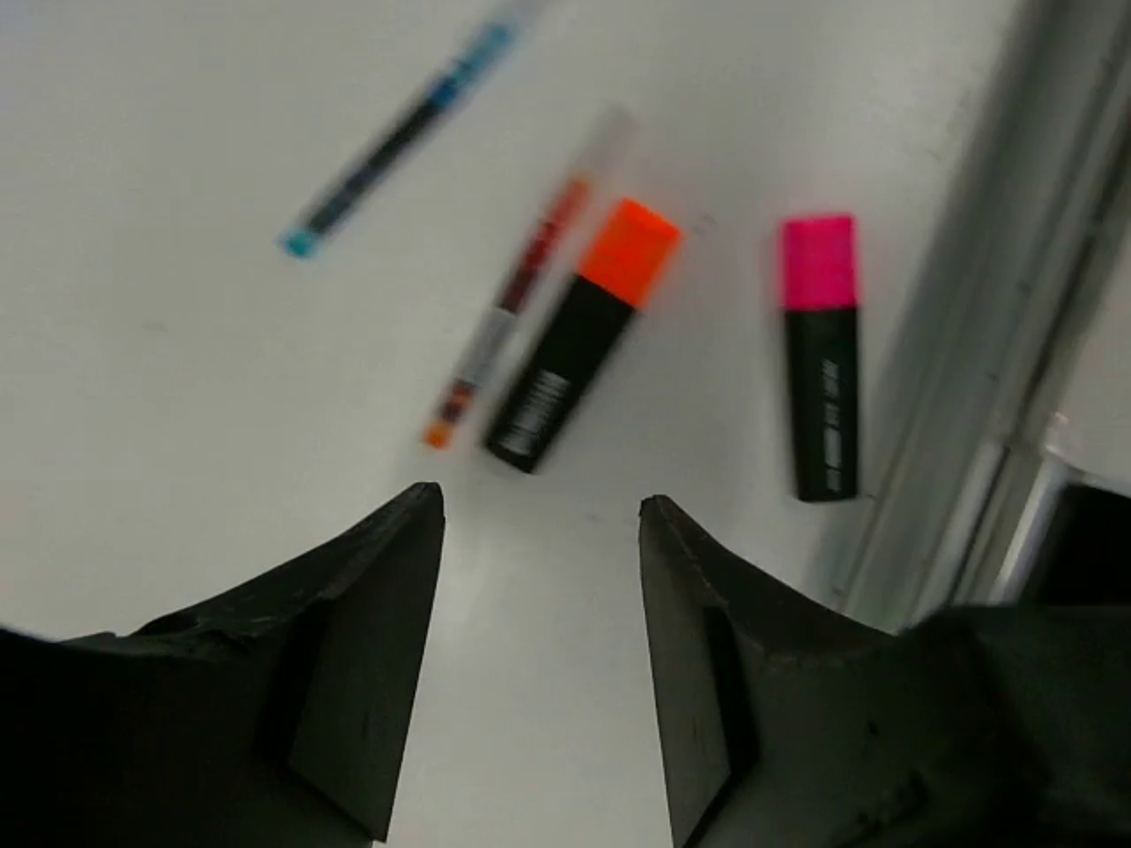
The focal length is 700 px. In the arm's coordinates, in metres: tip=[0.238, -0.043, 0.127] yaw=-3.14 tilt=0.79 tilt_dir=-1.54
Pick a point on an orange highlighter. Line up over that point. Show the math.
Orange highlighter: pixel (619, 274)
Going straight down, the gripper lands at: (559, 446)
Offset right in the picture ≈ 0.021 m
Offset up in the picture ≈ 0.062 m
Picture right, in the arm's axes = (cos(yaw), sin(yaw)) = (cos(-3.14), sin(-3.14)) = (-1.000, -0.002)
Picture up, in the arm's axes = (-sin(yaw), cos(yaw)) = (0.002, -1.000)
Move = offset right × picture right + offset up × picture up = 0.021 × (-1.000, -0.002) + 0.062 × (0.002, -1.000) = (-0.021, -0.062) m
New position = tip + move = (0.238, -0.043) + (-0.021, -0.062) = (0.217, -0.105) m
Distance to move = √((-0.021)² + (-0.062)²) = 0.065 m
Lined up already (within 0.02 m)? 0.065 ≥ 0.02, so no
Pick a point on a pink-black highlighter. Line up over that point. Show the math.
Pink-black highlighter: pixel (819, 246)
Going straight down, the gripper lands at: (559, 446)
Offset right in the picture ≈ 0.091 m
Offset up in the picture ≈ 0.073 m
Picture right, in the arm's axes = (cos(yaw), sin(yaw)) = (cos(-3.14), sin(-3.14)) = (-1.000, -0.002)
Picture up, in the arm's axes = (-sin(yaw), cos(yaw)) = (0.002, -1.000)
Move = offset right × picture right + offset up × picture up = 0.091 × (-1.000, -0.002) + 0.073 × (0.002, -1.000) = (-0.091, -0.073) m
New position = tip + move = (0.238, -0.043) + (-0.091, -0.073) = (0.147, -0.116) m
Distance to move = √((-0.091)² + (-0.073)²) = 0.117 m
Lined up already (within 0.02 m)? 0.117 ≥ 0.02, so no
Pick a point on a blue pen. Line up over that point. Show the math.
Blue pen: pixel (497, 36)
Going straight down, the gripper lands at: (559, 446)
Offset right in the picture ≈ -0.024 m
Offset up in the picture ≈ 0.148 m
Picture right, in the arm's axes = (cos(yaw), sin(yaw)) = (cos(-3.14), sin(-3.14)) = (-1.000, -0.002)
Picture up, in the arm's axes = (-sin(yaw), cos(yaw)) = (0.002, -1.000)
Move = offset right × picture right + offset up × picture up = -0.024 × (-1.000, -0.002) + 0.148 × (0.002, -1.000) = (0.024, -0.148) m
New position = tip + move = (0.238, -0.043) + (0.024, -0.148) = (0.262, -0.191) m
Distance to move = √(0.024² + (-0.148)²) = 0.150 m
Lined up already (within 0.02 m)? 0.150 ≥ 0.02, so no
